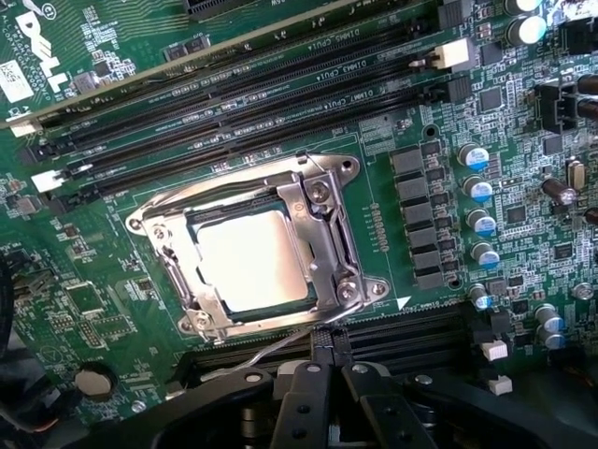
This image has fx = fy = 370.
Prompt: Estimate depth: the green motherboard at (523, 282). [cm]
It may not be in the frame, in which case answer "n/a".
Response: About 15.3cm.

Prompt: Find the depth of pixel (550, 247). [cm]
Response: About 14.7cm.

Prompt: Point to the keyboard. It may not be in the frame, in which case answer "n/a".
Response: n/a

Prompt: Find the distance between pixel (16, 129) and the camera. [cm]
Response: About 12.6cm.

